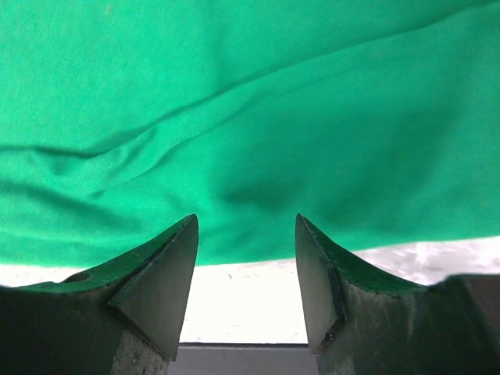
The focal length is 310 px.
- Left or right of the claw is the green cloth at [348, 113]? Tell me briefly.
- It's right for the green cloth.
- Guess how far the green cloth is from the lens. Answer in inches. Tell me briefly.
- The camera is 5.5 inches from the green cloth.
